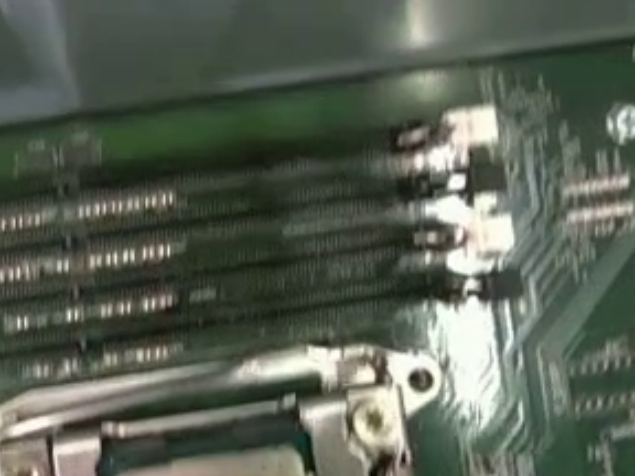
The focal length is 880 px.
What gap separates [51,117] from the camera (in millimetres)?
168

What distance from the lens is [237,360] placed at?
0.583 ft

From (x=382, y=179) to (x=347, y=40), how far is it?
0.045 meters

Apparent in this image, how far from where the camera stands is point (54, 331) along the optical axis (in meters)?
0.170

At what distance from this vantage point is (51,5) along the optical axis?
0.093 metres

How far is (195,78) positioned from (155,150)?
1.00 inches

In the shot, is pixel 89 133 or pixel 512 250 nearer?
pixel 89 133

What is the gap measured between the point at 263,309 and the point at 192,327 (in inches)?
0.58

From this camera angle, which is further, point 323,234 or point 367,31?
point 323,234

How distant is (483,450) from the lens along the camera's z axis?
0.629ft

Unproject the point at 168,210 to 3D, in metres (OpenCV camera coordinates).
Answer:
(-0.030, -0.006, 0.174)

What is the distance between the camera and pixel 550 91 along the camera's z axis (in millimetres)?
194

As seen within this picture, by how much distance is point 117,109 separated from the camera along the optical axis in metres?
0.169

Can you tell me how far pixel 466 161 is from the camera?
17.4cm

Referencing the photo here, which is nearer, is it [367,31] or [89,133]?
[367,31]

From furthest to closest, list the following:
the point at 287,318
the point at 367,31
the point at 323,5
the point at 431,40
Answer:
the point at 287,318 → the point at 431,40 → the point at 367,31 → the point at 323,5

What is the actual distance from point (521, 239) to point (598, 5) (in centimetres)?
5.6

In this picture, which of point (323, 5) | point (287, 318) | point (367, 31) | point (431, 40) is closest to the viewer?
point (323, 5)

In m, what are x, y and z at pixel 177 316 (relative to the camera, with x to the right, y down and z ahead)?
(-0.028, 0.016, 0.175)

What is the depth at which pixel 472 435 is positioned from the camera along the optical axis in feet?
0.627

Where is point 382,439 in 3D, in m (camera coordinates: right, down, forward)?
(0.012, 0.040, 0.180)

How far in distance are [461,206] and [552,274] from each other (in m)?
0.032

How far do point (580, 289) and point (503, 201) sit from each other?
3.4 centimetres
